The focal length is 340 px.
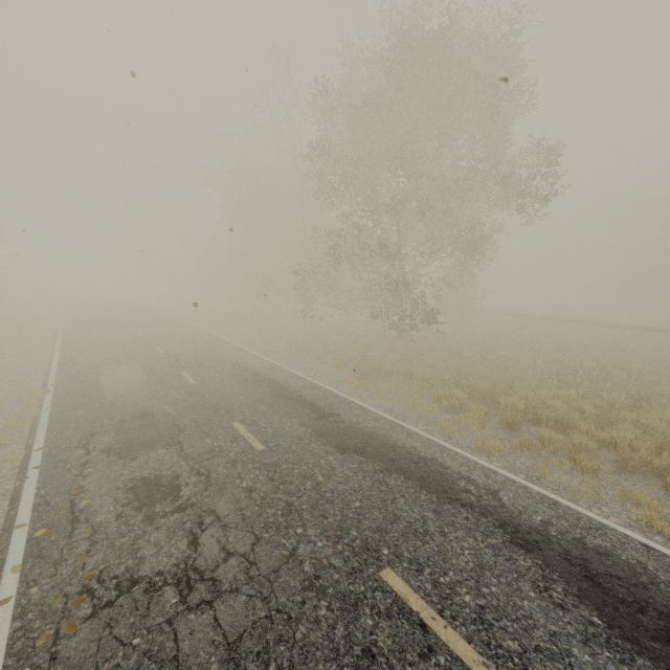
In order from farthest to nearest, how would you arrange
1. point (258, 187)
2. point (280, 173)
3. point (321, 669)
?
point (280, 173) → point (258, 187) → point (321, 669)

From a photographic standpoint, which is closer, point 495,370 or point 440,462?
point 440,462

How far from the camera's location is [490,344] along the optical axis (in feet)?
61.9

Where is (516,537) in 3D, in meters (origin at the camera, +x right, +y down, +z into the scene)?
(2.58, 2.88, 4.77)

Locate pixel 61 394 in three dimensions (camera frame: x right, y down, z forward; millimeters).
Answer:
(-7929, 1713, 9703)

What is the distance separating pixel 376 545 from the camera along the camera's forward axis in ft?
14.7

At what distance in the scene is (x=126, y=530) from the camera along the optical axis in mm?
4691

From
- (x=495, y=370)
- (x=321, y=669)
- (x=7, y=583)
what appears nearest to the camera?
(x=321, y=669)

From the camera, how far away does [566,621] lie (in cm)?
358

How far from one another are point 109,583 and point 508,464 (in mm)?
7093

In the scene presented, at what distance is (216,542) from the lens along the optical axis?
4473mm

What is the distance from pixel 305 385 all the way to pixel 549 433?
6.86 meters

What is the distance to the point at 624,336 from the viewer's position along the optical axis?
22906 mm

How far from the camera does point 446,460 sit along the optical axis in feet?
22.4

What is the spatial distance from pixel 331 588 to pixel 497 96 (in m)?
21.9

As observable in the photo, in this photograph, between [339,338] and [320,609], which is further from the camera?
[339,338]

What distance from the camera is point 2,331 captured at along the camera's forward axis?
19266mm

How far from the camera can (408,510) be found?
521 centimetres

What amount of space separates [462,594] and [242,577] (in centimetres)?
256

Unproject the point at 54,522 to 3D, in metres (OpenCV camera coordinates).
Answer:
(-4.05, 2.71, 4.84)

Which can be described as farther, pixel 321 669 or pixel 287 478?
pixel 287 478

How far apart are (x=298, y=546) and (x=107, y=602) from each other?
216 cm
